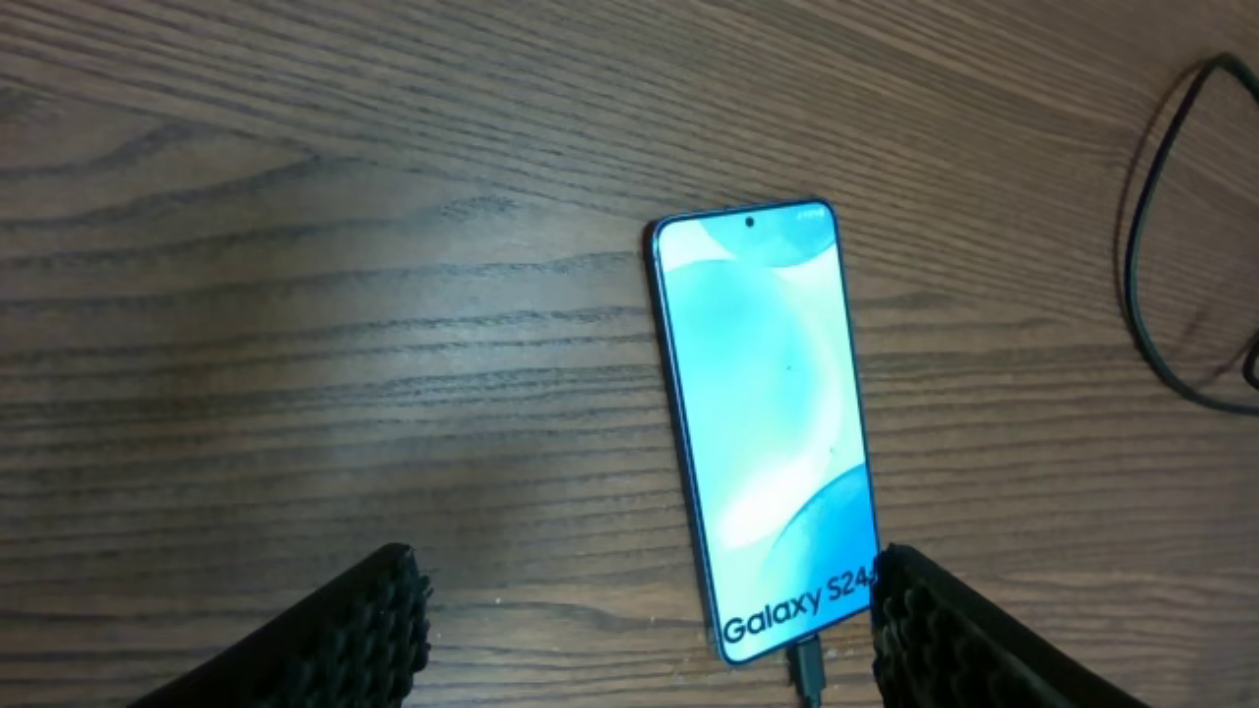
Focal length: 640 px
The longest measurement of the phone is around 0.158 m.
